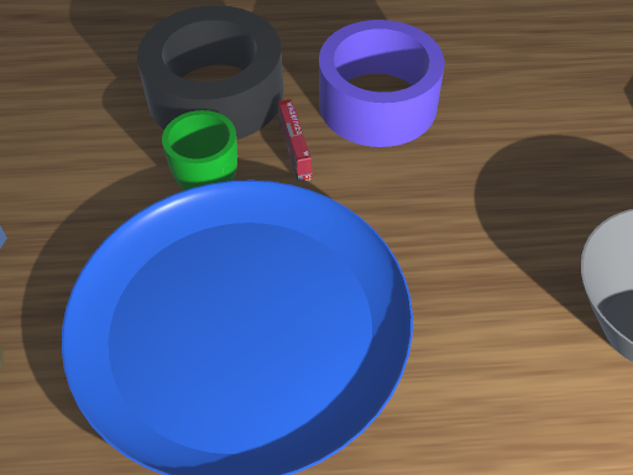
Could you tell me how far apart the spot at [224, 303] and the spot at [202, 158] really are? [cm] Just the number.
10.9
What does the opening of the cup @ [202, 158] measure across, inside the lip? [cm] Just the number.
4.6
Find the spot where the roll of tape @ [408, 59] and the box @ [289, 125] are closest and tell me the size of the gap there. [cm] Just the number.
2.5
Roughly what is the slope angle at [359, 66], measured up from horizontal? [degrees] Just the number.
90
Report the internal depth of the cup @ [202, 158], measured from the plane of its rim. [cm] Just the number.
3.5
